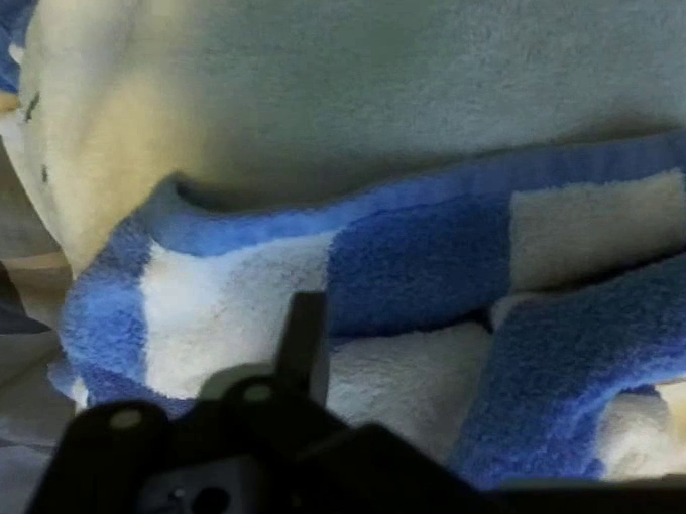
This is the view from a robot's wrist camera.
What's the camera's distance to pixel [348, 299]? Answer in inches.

10.7 inches

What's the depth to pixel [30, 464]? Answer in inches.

18.2 inches

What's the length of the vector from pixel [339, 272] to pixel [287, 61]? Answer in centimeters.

7.6 centimeters

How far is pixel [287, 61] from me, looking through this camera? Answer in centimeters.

25.3 centimeters

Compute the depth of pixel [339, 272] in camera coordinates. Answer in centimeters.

26.7 centimeters

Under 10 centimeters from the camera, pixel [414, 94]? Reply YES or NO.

NO

